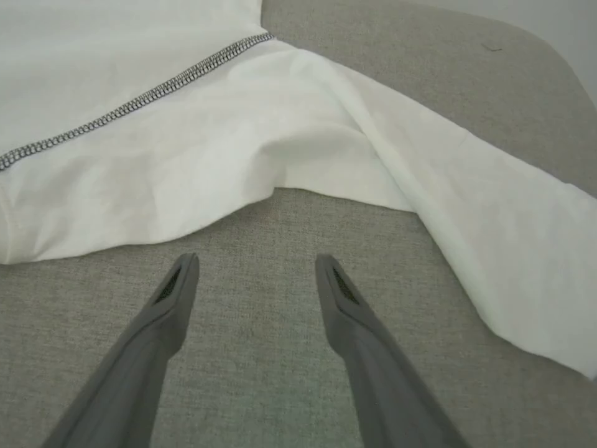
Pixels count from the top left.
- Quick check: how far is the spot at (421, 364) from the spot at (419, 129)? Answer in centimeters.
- 13.8 centimeters
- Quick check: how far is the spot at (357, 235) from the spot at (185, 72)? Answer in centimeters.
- 14.5 centimeters
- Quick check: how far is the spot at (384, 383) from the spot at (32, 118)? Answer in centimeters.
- 20.9 centimeters
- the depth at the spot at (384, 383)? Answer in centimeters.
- 6.7 centimeters
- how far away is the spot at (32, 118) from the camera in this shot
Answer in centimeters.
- 15.1 centimeters
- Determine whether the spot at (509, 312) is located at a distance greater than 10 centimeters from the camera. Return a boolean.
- true
